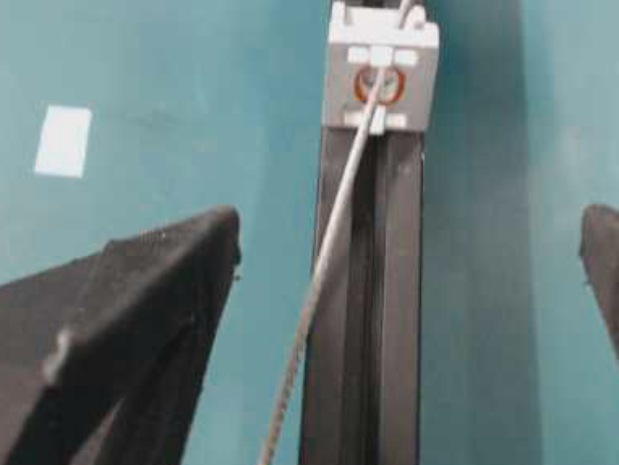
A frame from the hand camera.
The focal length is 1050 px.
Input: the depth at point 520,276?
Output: About 23.0 centimeters from the camera.
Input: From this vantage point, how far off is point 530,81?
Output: Approximately 25.4 centimeters.
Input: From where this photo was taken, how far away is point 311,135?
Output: Roughly 24.6 centimeters from the viewpoint.
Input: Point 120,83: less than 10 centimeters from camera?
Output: no
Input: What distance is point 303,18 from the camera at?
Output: Point 303,18 sits about 26.2 centimeters away.
